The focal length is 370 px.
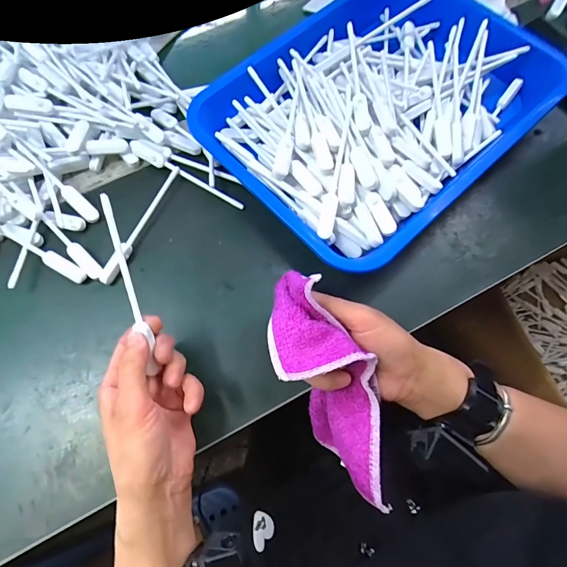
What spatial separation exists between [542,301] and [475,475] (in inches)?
32.90

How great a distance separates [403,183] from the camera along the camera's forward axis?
1.210ft

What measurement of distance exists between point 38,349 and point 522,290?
42.90 inches

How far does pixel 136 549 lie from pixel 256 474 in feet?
0.967

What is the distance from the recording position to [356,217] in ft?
1.216

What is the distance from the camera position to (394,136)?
39.7 cm

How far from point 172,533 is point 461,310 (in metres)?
0.705

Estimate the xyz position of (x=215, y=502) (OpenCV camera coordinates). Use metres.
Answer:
(-0.146, 0.467, 0.787)

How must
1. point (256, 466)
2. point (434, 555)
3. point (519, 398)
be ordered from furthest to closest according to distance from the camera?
point (256, 466), point (519, 398), point (434, 555)

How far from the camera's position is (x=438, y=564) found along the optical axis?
0.811 feet

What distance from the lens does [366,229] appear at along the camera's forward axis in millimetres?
366

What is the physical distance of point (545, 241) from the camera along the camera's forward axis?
409 mm

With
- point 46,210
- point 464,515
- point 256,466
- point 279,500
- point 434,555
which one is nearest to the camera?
point 434,555

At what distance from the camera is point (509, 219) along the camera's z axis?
1.365 ft

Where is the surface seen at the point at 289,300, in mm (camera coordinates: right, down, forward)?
(4, 14, 307)

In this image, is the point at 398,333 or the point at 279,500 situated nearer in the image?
the point at 398,333

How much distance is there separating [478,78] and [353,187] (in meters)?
0.203

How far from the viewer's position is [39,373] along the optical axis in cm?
34.0

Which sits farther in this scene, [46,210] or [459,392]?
[46,210]

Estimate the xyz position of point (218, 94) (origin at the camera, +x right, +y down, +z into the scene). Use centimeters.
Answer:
(-7.0, -20.1, 39.9)

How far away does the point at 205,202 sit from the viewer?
407mm

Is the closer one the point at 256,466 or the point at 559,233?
the point at 559,233

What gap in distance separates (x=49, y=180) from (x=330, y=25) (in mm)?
365
